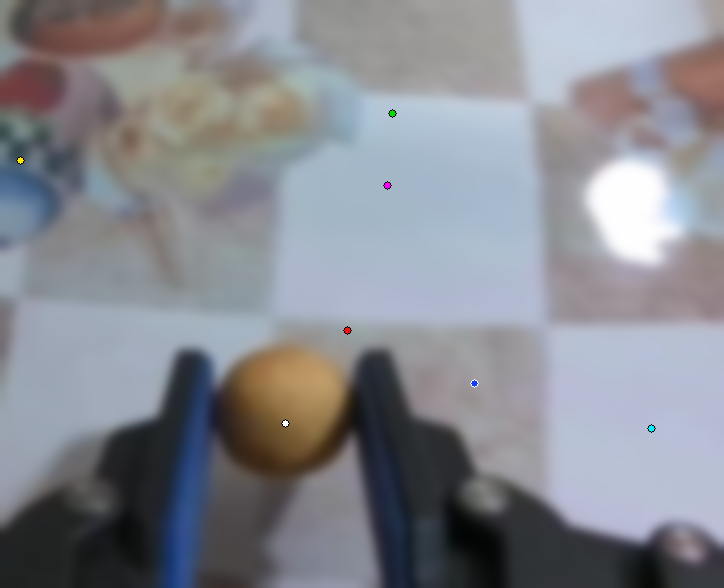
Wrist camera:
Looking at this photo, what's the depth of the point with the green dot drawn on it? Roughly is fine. ~17 centimeters.
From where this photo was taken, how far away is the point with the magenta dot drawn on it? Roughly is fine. ~17 centimeters.
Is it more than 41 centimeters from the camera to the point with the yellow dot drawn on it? No.
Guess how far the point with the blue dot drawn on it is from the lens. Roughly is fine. ~16 centimeters.
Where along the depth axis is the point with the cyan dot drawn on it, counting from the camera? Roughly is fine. ~15 centimeters.
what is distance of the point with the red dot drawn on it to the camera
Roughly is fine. ~16 centimeters.
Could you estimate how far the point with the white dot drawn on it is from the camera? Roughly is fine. ~11 centimeters.
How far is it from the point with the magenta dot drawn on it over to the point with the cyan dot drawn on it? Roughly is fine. ~9 centimeters.
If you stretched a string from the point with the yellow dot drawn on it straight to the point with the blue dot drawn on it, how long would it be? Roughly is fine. ~13 centimeters.
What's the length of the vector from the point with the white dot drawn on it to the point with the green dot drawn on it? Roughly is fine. ~9 centimeters.
